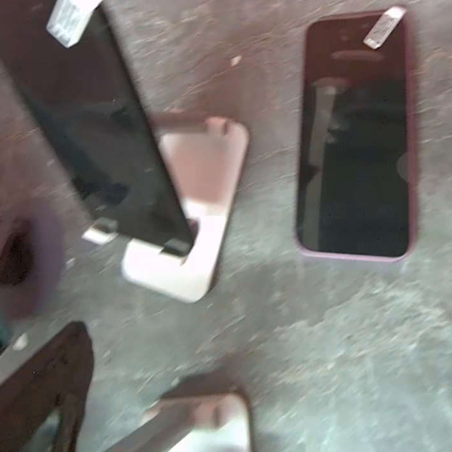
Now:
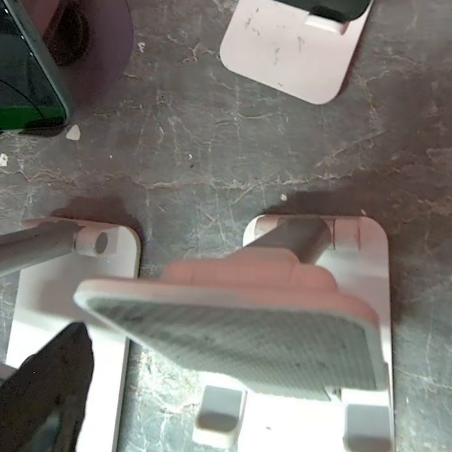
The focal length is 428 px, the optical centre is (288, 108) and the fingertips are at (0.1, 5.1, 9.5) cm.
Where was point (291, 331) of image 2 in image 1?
out of view
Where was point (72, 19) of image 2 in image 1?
[20, 247]
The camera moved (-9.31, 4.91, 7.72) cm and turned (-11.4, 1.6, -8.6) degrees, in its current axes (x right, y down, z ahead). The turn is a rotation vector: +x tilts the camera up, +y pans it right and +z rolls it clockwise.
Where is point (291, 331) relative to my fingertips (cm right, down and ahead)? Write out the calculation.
In image 1: out of view, so can't triangulate
Estimated depth ≈ 9.1 cm
Right of the camera ≈ 0.1 cm
Down from the camera ≈ 4.5 cm
From the fingertips = (right, down, depth) − fingertips = (0.1, 4.5, 9.1) − (0.1, 5.1, 9.5) = (0.0, -0.6, -0.4) cm
Between the fingers? yes
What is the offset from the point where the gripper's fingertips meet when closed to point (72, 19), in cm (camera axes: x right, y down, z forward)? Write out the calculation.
In image 1: (20, 247)
Lens distortion: small, but non-square pixels can throw off triangulation
Estimated depth ≈ 24.7 cm
Right of the camera ≈ -12.4 cm
Down from the camera ≈ -4.7 cm
From the fingertips = (right, down, depth) − fingertips = (-12.4, -4.7, 24.7) − (0.1, 5.1, 9.5) = (-12.5, -9.8, 15.2) cm
Between the fingers? no
